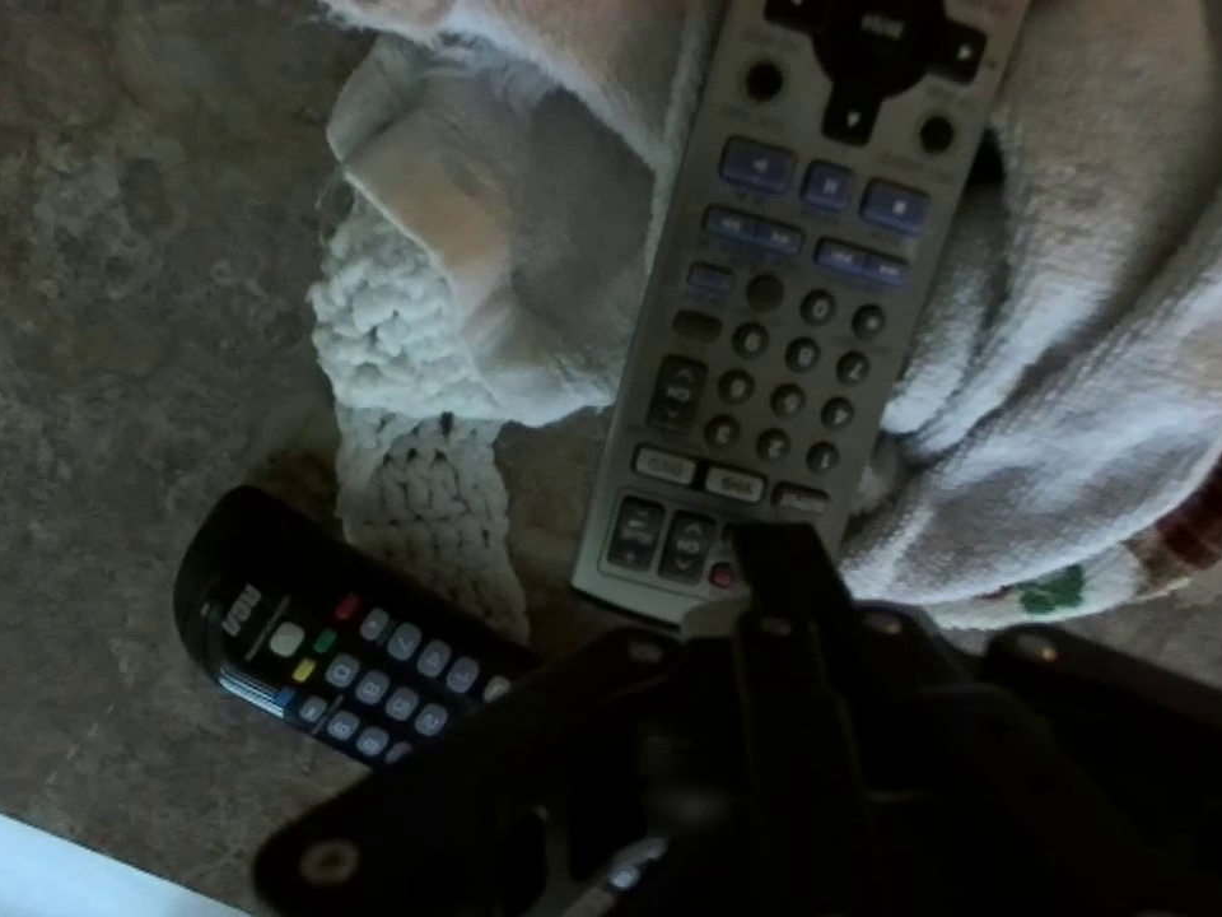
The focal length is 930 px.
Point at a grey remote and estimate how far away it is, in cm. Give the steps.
Pixel: (792, 293)
Endpoints: (653, 265), (912, 328)
Size in the image = √((912 − 653)² + (328 − 265)²) = 267 px
True size ≈ 4.9 cm
Depth = focal length × true size / size in the image = 930 × 4.9 / 267 = 17.1 cm
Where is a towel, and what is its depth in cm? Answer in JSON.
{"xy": [1116, 320], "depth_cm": 17.4}
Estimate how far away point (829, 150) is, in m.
0.162
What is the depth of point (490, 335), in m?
0.187
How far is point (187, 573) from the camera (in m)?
0.234
